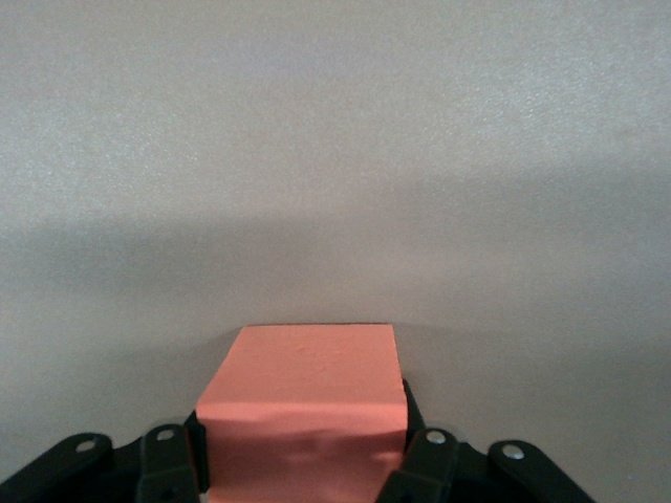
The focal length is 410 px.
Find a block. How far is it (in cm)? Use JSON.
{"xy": [301, 409], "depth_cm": 11.1}
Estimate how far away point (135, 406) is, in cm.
18.1
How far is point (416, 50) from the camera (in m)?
0.15
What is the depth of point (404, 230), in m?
0.16
